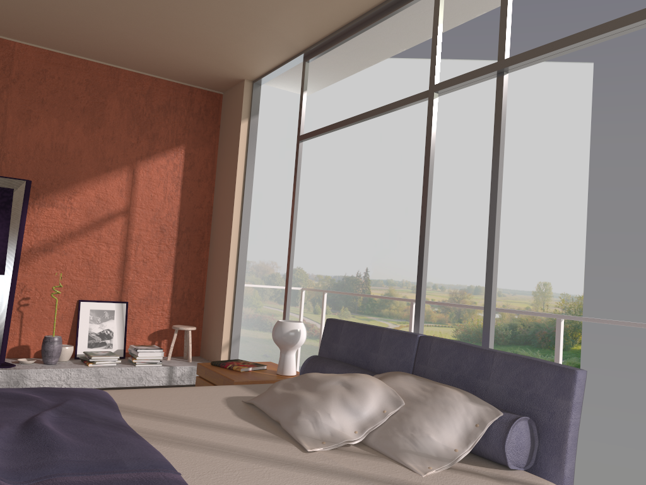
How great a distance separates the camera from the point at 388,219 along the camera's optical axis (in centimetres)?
2233

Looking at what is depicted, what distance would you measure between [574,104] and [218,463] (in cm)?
2318

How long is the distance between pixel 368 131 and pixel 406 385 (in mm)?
21032

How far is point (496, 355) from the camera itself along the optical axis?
2312mm

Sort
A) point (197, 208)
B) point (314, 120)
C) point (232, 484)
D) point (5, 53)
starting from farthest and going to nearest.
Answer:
point (314, 120) → point (197, 208) → point (5, 53) → point (232, 484)

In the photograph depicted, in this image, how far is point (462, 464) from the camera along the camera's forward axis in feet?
6.52

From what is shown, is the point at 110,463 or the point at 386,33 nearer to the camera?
the point at 110,463

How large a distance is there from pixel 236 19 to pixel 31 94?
2209 millimetres

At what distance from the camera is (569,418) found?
1.98 meters

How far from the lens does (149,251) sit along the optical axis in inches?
226

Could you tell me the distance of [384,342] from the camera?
9.55 feet

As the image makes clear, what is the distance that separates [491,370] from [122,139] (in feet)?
14.9

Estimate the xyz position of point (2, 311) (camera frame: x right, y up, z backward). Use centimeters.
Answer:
(-265, -57, -463)

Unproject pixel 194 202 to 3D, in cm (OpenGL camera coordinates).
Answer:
(-138, 43, -600)

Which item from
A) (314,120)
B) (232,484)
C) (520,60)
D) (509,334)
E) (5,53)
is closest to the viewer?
(232,484)

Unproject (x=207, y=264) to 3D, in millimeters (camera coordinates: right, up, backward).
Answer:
(-1248, -243, -6063)

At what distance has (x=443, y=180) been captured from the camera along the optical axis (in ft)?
72.7

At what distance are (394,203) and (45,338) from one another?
1841cm

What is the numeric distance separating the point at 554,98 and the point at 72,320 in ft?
69.2

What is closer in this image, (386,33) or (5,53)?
(386,33)

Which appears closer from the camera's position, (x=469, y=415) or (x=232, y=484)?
(x=232, y=484)

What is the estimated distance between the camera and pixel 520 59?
287 centimetres

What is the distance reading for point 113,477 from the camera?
5.18ft
